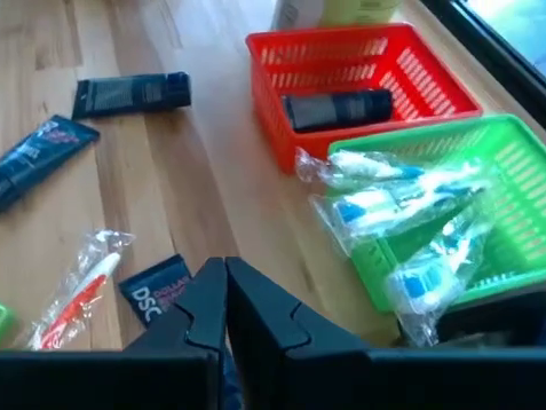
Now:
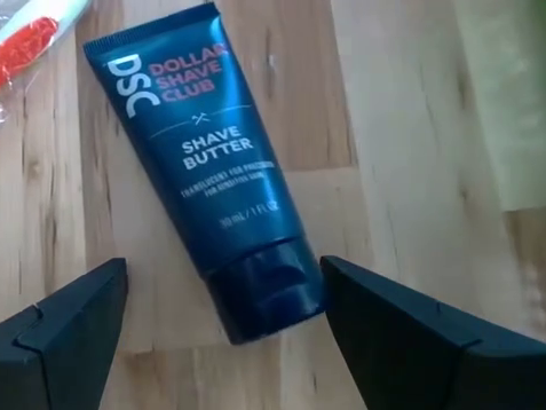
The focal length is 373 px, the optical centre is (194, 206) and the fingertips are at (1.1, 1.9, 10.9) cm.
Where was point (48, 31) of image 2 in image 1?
[102, 280]
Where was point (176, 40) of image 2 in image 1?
[164, 275]
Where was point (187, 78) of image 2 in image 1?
[172, 297]
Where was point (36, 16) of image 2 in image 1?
[97, 274]
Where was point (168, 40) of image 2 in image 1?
[160, 275]
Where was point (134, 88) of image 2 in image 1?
[148, 306]
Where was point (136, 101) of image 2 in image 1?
[150, 313]
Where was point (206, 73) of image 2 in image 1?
[181, 293]
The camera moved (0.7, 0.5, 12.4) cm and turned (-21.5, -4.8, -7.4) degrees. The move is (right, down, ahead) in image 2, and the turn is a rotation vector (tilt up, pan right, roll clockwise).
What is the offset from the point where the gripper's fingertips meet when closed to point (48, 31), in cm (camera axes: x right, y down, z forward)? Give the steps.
Same point in image 1: (102, 280)
Lens distortion: small
Corrected for the turn = (102, 280) rotated by (21.5, 4.8, 7.4) degrees = (135, 128)
Shift in y = 128 - 31 = 97 px
Pixels from centre = 128 - 206 = -78 px
Depth = (focal length × move down - pixels from centre × move ahead) / shift = (373 × 0.5 - (-78) × 12.4) / 97 = (186.5 - (-967.2)) / 97 = 1153.7 / 97 = 11.9 cm
Right of the camera = (x - centre x) × depth / focal length = (48 - 194) × 11.9 / 373 = -4.7 cm
Down from the camera = (y - centre y) × depth / focal length = (31 - 206) × 11.9 / 373 = -5.6 cm
Offset = (right, down, depth) - fingertips = (-4.7, -5.6, 11.9) - (1.1, 1.9, 10.9) = (-5.8, -7.5, 1.0) cm
Would closing now pinch that exact spot? no
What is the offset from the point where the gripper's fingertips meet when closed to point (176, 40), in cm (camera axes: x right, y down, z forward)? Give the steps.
Same point in image 1: (164, 275)
Lens distortion: small
Corrected for the turn = (164, 275) rotated by (21.5, 4.8, 7.4) degrees = (196, 131)
Shift in y = 131 - 40 = 91 px
Pixels from centre = 131 - 206 = -75 px
Depth = (focal length × move down - pixels from centre × move ahead) / shift = (373 × 0.5 - (-75) × 12.4) / 91 = (186.5 - (-930)) / 91 = 1116.5 / 91 = 12.3 cm
Right of the camera = (x - centre x) × depth / focal length = (176 - 194) × 12.3 / 373 = -0.6 cm
Down from the camera = (y - centre y) × depth / focal length = (40 - 206) × 12.3 / 373 = -5.5 cm
Offset = (right, down, depth) - fingertips = (-0.6, -5.5, 12.3) - (1.1, 1.9, 10.9) = (-1.7, -7.4, 1.4) cm
Would closing now pinch that exact spot? no
